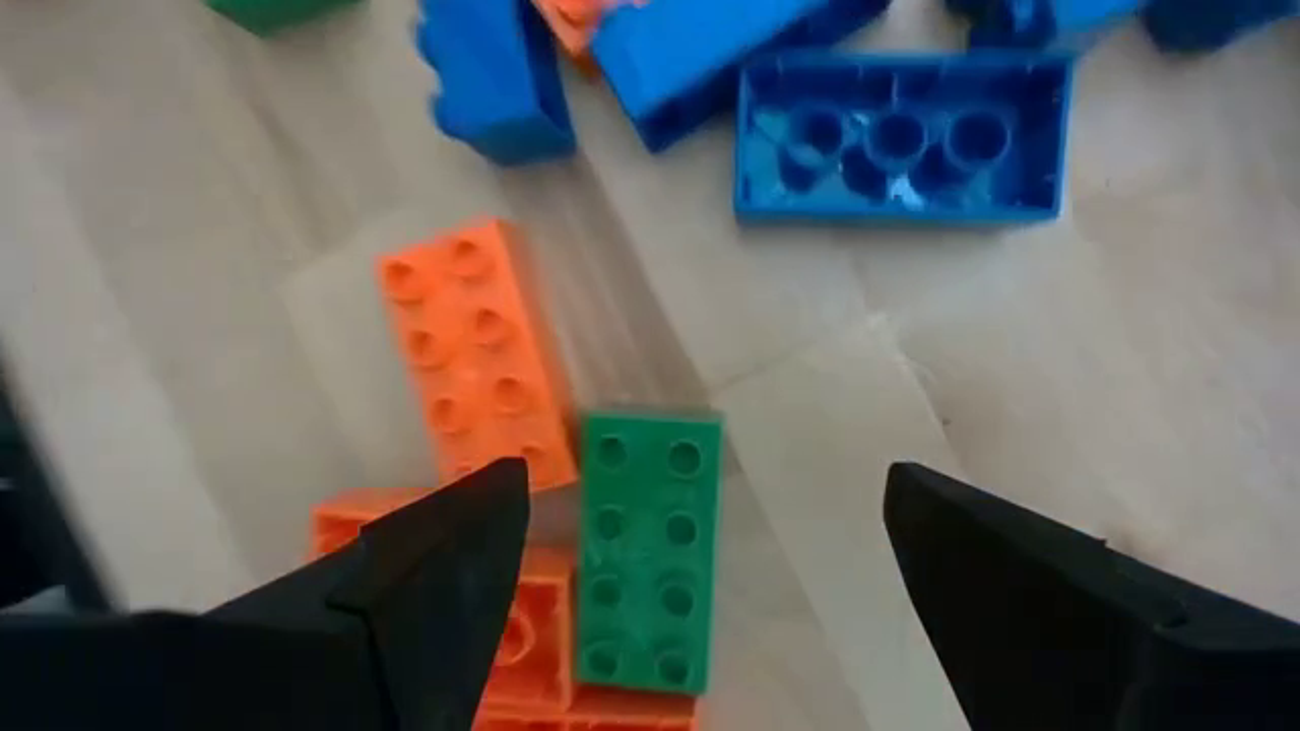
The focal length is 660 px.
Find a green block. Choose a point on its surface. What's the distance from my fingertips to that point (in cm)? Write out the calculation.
Where the fingertips would meet: pixel (718, 482), depth ≈ 10.9 cm
Green block: pixel (648, 549), depth ≈ 15.0 cm
Forward = object depth - fingertip depth = 15.0 - 10.9 = 4.1 cm
Right of the fingertips ≈ -1.2 cm
Down from the fingertips ≈ 2.2 cm
Straight-line distance = √(forward² + right² + down²) = √(4.1² + (-1.2)² + 2.2²) = 4.8 cm
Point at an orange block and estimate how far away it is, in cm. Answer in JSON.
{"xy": [478, 356], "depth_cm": 15.1}
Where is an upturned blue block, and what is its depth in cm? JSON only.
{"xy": [900, 133], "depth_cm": 13.4}
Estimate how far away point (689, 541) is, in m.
0.151
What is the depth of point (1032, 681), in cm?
7.3
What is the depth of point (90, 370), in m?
0.189
